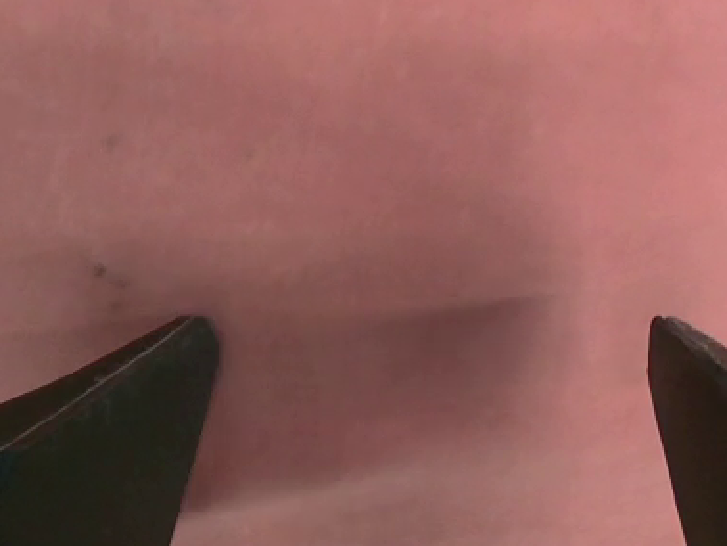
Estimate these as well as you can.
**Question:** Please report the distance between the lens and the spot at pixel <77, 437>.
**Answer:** The distance from the camera to the spot at pixel <77, 437> is 0.103 m.

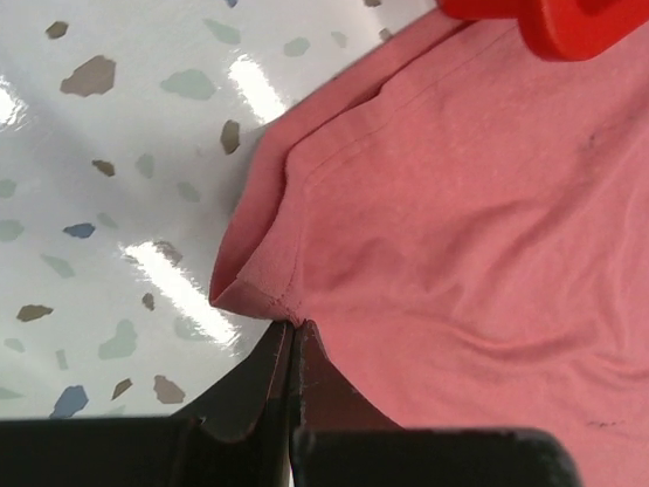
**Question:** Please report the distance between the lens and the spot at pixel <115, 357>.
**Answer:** The distance from the camera to the spot at pixel <115, 357> is 0.206 m.

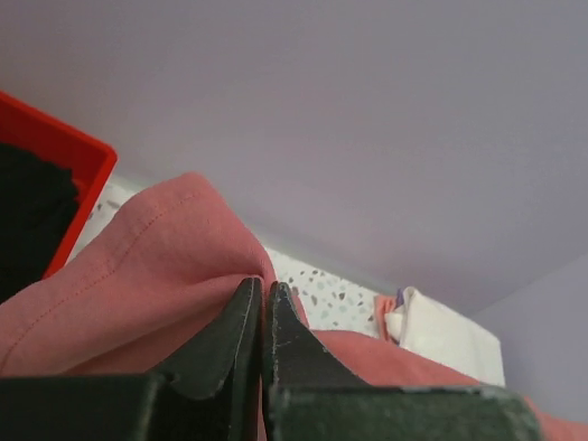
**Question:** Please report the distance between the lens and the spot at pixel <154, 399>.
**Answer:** The distance from the camera to the spot at pixel <154, 399> is 0.036 m.

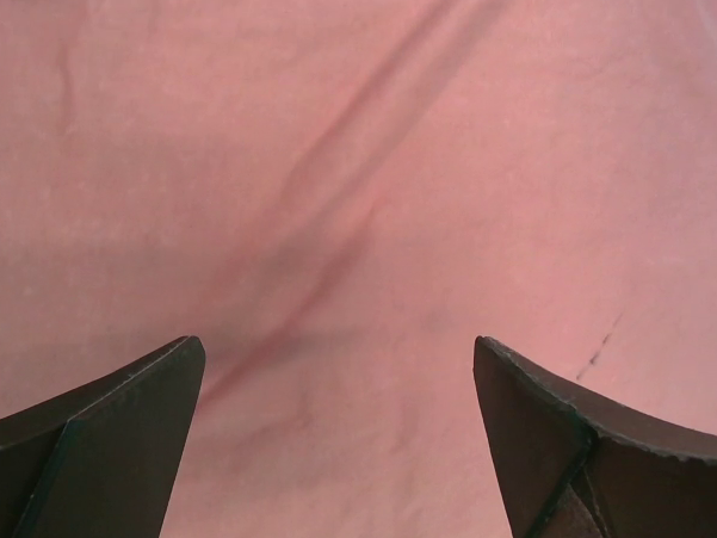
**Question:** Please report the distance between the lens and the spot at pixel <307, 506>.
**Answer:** The distance from the camera to the spot at pixel <307, 506> is 0.228 m.

